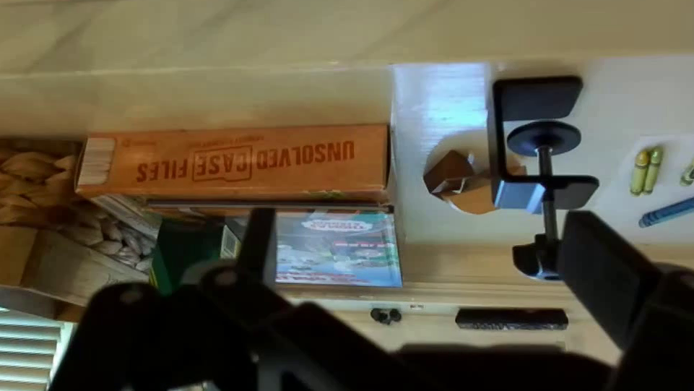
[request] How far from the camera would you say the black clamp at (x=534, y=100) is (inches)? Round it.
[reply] About 13 in.
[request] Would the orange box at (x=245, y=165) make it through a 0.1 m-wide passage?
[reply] yes
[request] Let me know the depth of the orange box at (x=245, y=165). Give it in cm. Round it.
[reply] It's roughly 40 cm from the lens.
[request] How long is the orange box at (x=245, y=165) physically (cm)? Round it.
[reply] Around 25 cm long.
